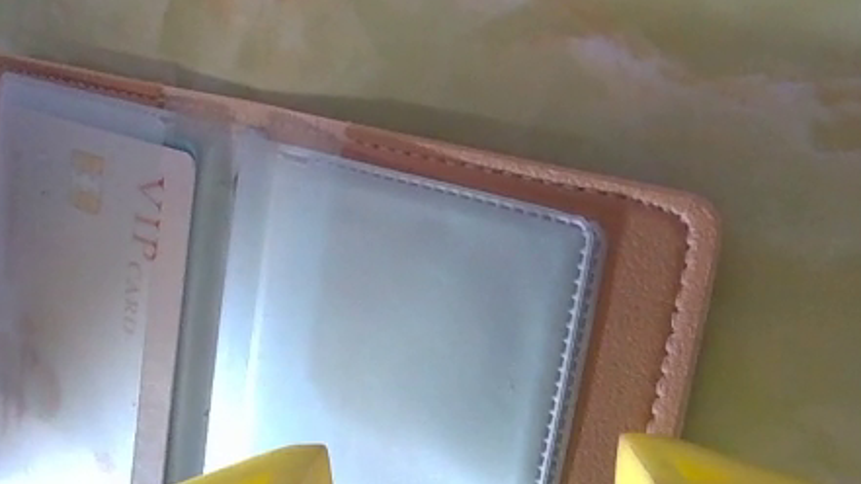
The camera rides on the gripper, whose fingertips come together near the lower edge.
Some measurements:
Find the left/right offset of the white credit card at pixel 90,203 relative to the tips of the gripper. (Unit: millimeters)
73 to the left
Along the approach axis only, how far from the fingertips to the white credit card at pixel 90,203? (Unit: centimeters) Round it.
6
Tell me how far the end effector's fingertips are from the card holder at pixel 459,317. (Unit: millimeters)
28
